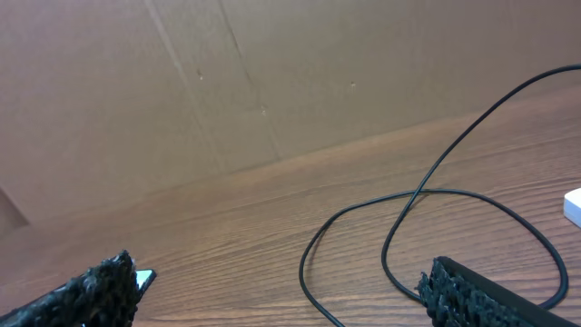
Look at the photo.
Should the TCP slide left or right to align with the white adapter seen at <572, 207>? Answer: For the white adapter seen at <572, 207>, it's right.
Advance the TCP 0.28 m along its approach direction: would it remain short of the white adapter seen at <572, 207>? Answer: no
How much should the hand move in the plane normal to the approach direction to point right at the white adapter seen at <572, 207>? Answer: It's 0.271 m to the right and 0.084 m down in the gripper's frame.
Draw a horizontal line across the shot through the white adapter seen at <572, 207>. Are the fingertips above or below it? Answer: The fingertips appear below the white adapter seen at <572, 207> in the shot.
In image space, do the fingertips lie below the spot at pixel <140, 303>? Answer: No.
